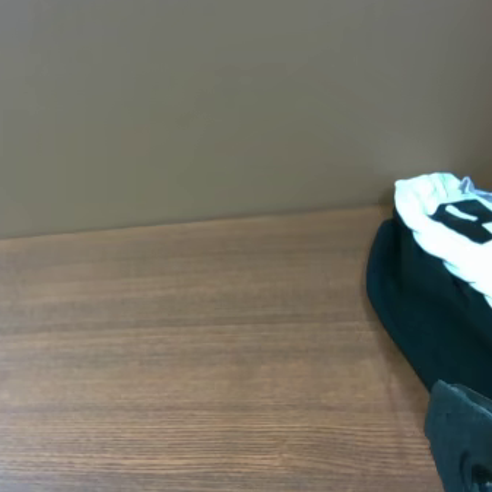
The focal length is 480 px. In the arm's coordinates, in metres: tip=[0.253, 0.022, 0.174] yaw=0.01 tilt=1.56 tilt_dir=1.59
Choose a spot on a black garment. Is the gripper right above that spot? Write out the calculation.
Black garment: at (440, 320)
Going straight down, the gripper lands: below the image
Gap right in the image ~ 0.156 m
Gap up in the image ~ 0.237 m
Image right, in the arm's axes = (cos(yaw), sin(yaw)) = (cos(0.01), sin(0.01)) = (1.000, 0.010)
Image up, in the arm's axes = (-sin(yaw), cos(yaw)) = (-0.010, 1.000)
Move = gap right * image right + gap up * image up = 0.156 * (1.000, 0.010) + 0.237 * (-0.010, 1.000) = (0.154, 0.239) m
New position = tip + move = (0.253, 0.022) + (0.154, 0.239) = (0.407, 0.261) m
Distance to move = sqrt(0.154**2 + 0.239**2) = 0.284 m
Lined up (within 0.02 m)? 0.284 >= 0.02, so no
